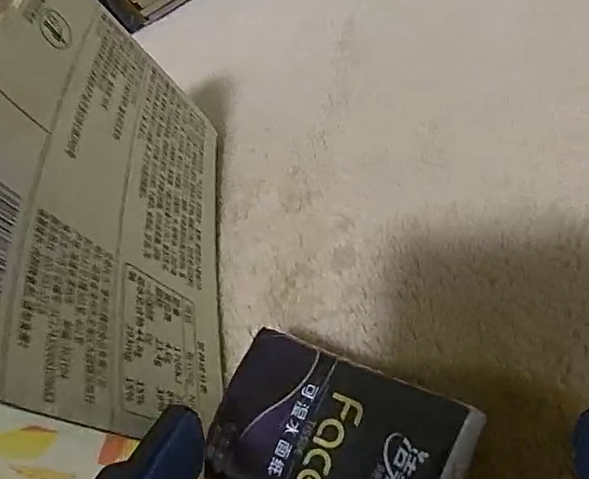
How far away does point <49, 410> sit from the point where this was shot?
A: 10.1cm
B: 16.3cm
A
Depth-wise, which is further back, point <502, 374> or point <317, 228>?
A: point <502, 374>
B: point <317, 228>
B
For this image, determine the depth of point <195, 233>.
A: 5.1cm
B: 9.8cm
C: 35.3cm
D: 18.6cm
D
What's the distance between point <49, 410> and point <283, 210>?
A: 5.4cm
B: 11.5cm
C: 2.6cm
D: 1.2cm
B
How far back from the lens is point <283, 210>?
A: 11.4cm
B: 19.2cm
B
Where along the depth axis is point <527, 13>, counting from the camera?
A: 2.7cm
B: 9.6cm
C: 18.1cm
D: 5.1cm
C
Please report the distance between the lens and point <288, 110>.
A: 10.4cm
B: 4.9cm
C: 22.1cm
C
